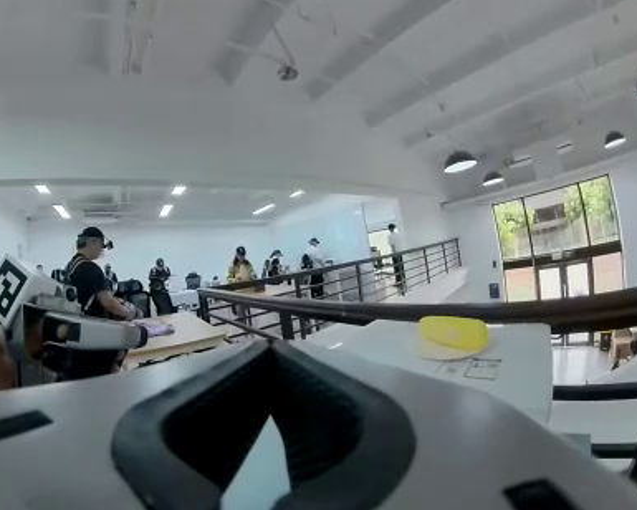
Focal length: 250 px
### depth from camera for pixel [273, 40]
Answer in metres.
2.16

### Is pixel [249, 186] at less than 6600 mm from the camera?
yes

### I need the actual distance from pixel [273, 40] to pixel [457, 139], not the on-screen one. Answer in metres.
4.97

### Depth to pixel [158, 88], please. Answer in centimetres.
204

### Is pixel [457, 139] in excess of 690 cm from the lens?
no

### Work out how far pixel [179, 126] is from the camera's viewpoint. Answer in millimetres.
2243

